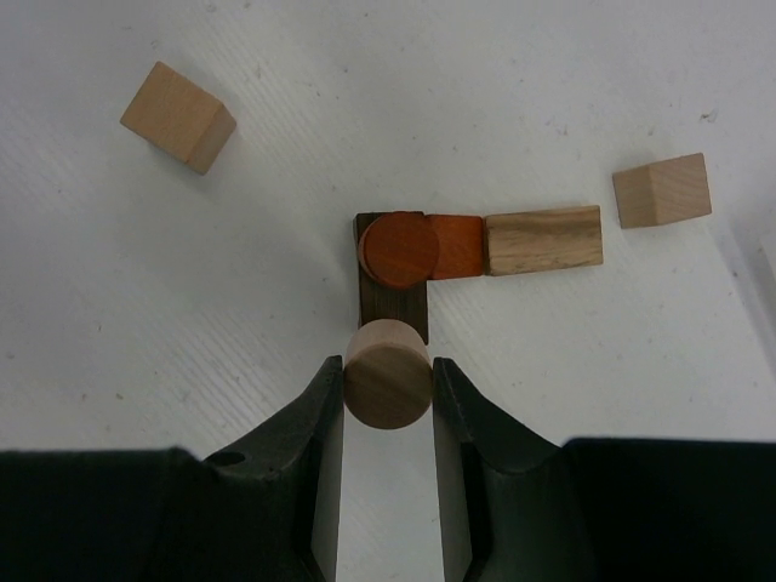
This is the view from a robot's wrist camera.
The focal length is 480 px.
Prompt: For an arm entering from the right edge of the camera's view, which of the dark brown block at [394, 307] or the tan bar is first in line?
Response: the tan bar

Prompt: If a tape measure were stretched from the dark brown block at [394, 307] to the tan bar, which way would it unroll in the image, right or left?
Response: right

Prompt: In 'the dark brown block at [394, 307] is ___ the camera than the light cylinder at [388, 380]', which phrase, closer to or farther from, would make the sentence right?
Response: farther from

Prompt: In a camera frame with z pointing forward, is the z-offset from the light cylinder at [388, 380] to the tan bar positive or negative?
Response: positive

